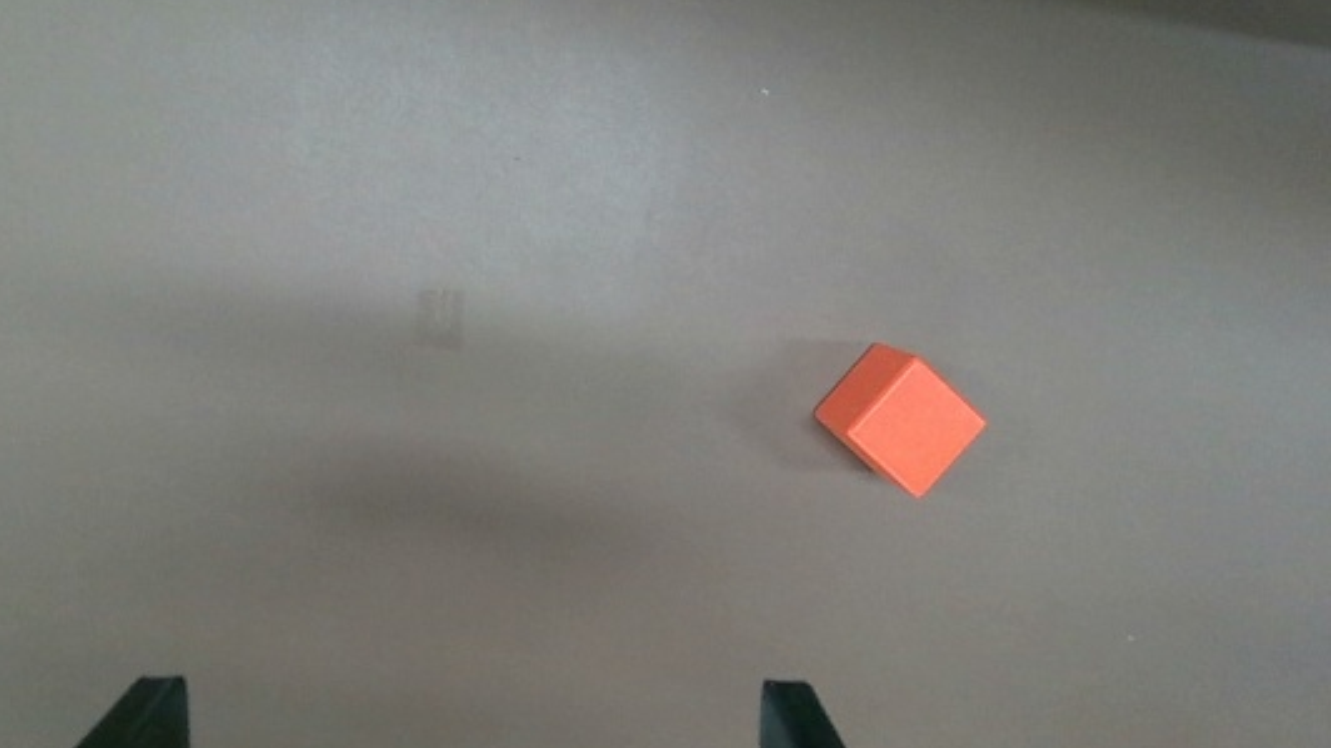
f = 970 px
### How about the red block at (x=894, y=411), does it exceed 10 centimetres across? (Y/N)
N

